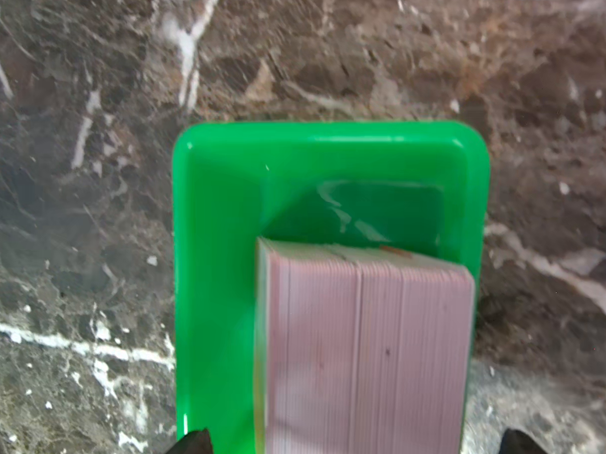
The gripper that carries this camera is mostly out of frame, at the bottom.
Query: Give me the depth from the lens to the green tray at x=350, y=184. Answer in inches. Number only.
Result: 5.2
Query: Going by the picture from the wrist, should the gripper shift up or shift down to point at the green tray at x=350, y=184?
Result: up
